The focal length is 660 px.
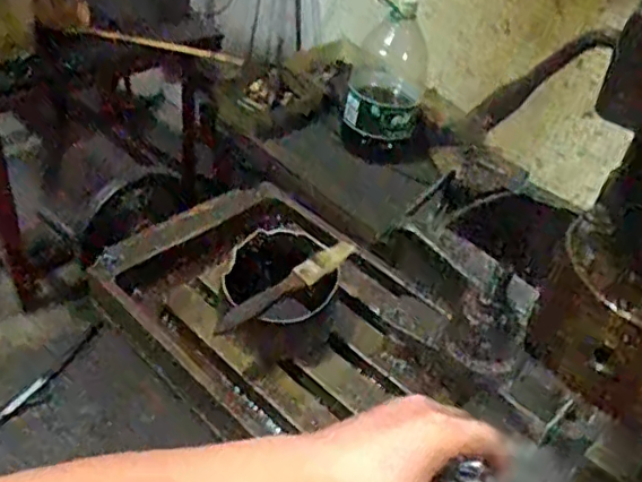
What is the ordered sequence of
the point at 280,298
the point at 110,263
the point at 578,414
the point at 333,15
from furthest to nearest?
the point at 333,15 > the point at 110,263 > the point at 280,298 > the point at 578,414

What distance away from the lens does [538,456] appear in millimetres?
508

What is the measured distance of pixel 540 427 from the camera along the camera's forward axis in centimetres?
51.6

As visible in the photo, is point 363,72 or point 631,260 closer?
point 631,260

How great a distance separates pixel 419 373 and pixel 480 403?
0.069 metres

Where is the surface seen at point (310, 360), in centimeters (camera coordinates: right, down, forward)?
(-1.0, 10.4, 57.6)

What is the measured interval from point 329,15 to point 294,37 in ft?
0.505

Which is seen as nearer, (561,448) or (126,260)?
(561,448)

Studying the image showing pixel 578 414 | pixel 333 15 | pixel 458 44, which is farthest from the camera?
pixel 333 15

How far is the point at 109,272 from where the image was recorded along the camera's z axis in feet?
2.092

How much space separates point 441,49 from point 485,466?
55.64 inches

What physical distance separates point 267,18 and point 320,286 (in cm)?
176.8

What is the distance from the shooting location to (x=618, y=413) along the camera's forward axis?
50.5cm

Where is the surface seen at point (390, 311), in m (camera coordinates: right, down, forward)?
(0.062, 0.064, 0.600)

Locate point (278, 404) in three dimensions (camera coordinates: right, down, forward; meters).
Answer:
(-0.035, 0.135, 0.547)

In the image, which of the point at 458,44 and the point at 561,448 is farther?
the point at 458,44

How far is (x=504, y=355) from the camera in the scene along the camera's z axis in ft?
1.714

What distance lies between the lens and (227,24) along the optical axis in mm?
2104

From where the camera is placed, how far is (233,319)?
0.560 meters

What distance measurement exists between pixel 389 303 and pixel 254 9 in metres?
1.760

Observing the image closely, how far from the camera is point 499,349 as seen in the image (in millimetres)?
523

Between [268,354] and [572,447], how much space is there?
24.8 cm

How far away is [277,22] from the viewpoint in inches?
86.46
